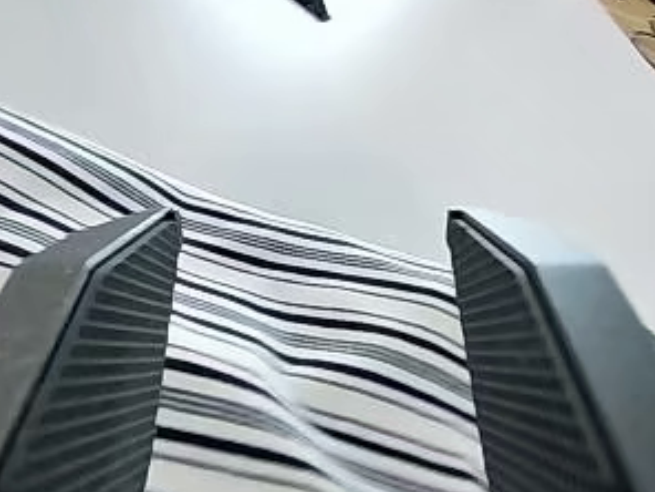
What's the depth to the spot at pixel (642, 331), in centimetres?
6.7 cm

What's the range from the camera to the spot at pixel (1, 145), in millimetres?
235 mm

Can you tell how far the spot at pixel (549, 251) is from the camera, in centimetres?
7.8 cm

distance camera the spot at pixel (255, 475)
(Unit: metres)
0.200 m

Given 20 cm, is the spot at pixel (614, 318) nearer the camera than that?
Yes

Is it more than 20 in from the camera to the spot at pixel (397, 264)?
No

